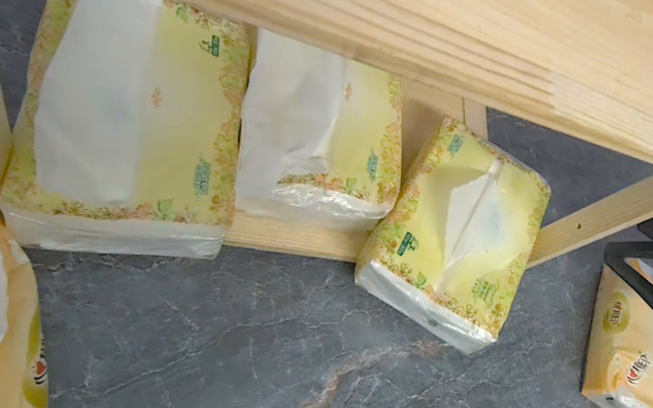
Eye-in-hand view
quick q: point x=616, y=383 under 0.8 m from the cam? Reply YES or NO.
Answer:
YES.
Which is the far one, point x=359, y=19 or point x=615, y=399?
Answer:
Point x=615, y=399, I'd say.
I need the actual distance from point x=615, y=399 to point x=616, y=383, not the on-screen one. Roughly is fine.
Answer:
~0.01 m
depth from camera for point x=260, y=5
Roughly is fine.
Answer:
Maybe 0.15 m.
